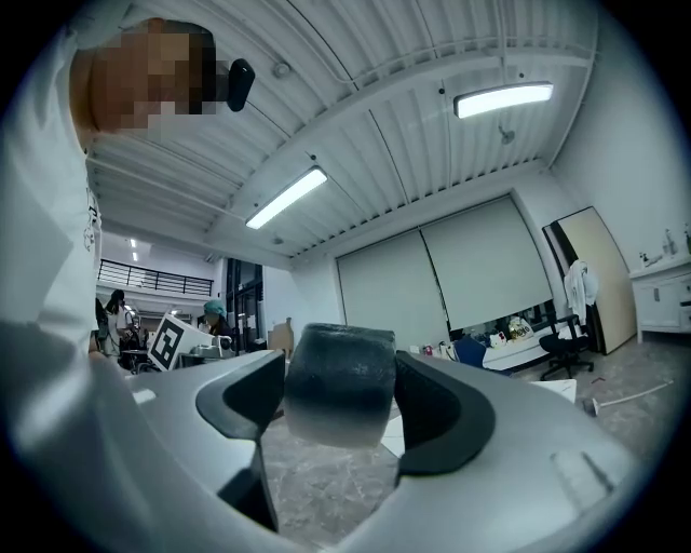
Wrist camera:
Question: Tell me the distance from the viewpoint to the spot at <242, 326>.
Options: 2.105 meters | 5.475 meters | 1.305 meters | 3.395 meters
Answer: 5.475 meters

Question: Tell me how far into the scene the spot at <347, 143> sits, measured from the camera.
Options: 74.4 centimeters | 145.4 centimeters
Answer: 145.4 centimeters

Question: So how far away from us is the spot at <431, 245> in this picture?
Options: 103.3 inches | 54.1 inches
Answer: 103.3 inches

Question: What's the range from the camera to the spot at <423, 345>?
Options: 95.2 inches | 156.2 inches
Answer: 95.2 inches

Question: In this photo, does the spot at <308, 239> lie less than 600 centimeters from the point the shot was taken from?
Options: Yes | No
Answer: Yes

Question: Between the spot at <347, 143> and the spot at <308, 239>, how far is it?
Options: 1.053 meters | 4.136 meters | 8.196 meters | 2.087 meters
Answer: 2.087 meters

